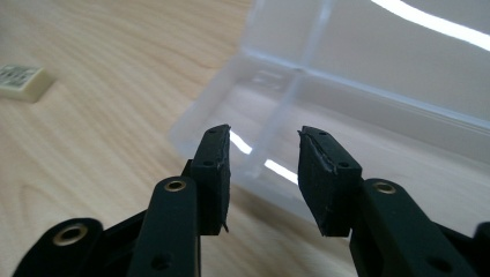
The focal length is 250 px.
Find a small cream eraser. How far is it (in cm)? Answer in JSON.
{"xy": [26, 81], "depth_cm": 16.6}
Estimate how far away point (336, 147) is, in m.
0.081
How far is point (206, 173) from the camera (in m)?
0.073
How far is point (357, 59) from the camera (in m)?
0.173
